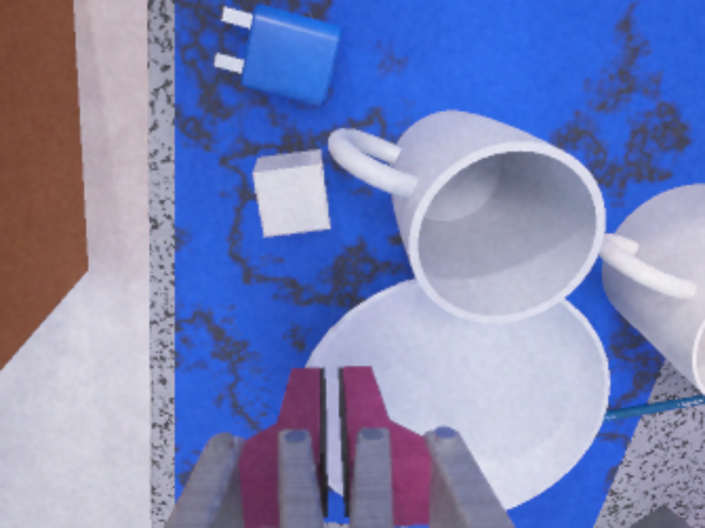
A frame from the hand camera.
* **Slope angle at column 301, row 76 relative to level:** 0°
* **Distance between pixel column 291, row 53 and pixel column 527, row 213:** 14.4cm
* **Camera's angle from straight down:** 25°
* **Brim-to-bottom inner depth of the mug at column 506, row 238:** 10.2cm
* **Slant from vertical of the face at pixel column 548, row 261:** 1°
